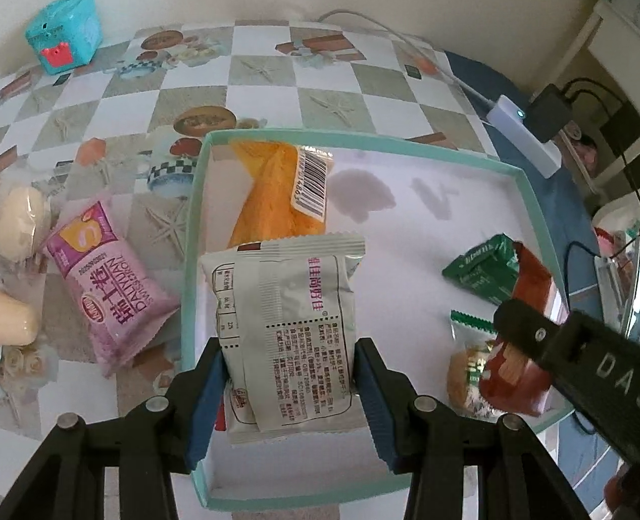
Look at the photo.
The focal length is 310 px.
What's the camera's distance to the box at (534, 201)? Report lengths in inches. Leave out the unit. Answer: 9.7
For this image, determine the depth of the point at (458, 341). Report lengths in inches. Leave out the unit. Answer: 8.0
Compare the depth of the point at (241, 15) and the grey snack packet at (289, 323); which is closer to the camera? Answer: grey snack packet at (289, 323)
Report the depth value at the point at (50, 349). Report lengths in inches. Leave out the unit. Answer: 5.6
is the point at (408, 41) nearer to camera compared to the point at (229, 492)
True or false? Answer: false
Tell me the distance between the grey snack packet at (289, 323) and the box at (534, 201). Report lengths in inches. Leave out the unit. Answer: 10.7
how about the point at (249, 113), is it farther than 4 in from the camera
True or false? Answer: true
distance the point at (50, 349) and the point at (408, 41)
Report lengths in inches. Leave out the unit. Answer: 18.9
